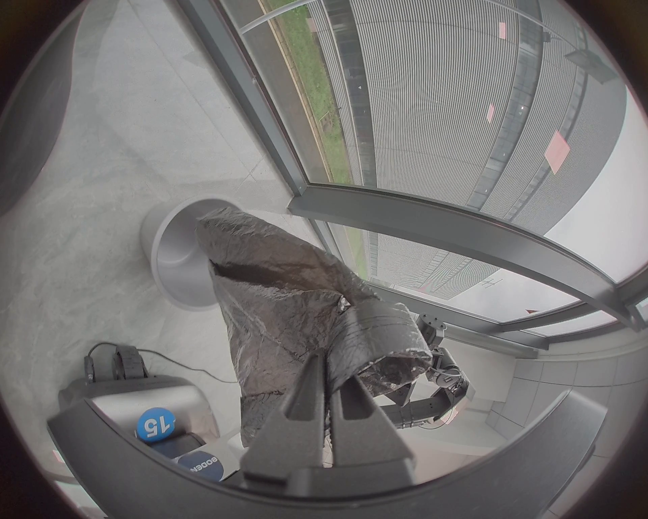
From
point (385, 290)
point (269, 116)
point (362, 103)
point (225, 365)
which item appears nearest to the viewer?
point (362, 103)

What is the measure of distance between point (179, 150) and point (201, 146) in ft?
0.227

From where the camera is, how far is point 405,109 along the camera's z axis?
34.8 centimetres

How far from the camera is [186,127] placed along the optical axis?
312 millimetres

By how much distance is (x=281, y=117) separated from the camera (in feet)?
1.662

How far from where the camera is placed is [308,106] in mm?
444

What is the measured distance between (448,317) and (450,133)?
1811 mm

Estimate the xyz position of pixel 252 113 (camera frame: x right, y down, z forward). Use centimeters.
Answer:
(-23.0, -47.7, 43.5)

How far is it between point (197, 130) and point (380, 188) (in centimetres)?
67.1

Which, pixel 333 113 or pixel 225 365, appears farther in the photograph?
pixel 225 365

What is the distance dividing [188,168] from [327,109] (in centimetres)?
44.3

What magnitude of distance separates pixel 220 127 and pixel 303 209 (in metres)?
0.462

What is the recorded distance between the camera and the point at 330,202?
2.415 feet

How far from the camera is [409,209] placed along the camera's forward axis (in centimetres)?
62.5

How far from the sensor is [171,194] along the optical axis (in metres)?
0.352

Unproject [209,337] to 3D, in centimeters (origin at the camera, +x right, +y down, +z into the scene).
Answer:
(-43.9, 29.2, 56.5)

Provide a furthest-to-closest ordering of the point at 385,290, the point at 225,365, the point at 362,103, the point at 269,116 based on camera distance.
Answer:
the point at 385,290
the point at 225,365
the point at 269,116
the point at 362,103

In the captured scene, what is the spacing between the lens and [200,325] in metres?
0.525

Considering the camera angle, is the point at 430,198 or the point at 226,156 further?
the point at 430,198

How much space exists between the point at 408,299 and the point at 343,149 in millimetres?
1670

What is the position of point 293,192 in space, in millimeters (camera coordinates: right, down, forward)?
(-144, -323, 791)

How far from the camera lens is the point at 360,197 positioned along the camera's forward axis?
70.6 cm

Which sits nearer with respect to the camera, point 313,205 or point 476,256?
point 476,256
